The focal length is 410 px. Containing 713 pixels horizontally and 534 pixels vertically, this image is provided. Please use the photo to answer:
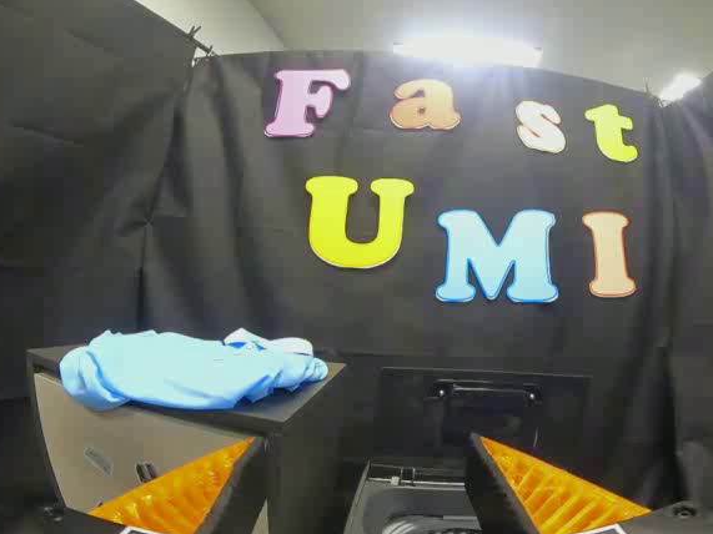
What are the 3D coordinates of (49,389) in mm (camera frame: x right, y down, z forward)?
(-388, 169, 382)

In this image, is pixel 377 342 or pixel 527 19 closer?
pixel 377 342

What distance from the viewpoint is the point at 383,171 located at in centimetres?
128.2

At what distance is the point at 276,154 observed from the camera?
128.5cm

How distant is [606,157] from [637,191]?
0.178 m

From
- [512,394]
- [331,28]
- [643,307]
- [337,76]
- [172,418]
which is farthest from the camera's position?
[331,28]

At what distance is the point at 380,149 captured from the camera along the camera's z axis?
130.0cm

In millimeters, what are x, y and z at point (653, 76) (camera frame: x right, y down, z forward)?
(2203, -1699, 2136)

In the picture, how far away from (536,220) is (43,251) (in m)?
1.416

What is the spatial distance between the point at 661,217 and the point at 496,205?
0.634m

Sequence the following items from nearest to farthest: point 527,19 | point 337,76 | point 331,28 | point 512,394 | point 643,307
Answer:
point 512,394 → point 643,307 → point 337,76 → point 527,19 → point 331,28

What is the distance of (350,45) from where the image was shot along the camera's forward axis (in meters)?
2.792

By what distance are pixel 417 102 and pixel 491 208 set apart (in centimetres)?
51.4

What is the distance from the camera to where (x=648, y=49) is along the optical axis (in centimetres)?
188.3

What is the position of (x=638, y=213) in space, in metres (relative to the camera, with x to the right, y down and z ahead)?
(0.963, -0.223, 1.152)

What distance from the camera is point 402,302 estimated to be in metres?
1.196

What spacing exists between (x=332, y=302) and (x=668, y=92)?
2.146 m

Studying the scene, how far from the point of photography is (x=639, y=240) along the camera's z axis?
112.9cm

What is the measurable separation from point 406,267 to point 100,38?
1.334 m

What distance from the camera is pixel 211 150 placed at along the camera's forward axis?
123.1cm

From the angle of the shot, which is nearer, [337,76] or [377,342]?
[377,342]

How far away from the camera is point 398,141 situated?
1.299m
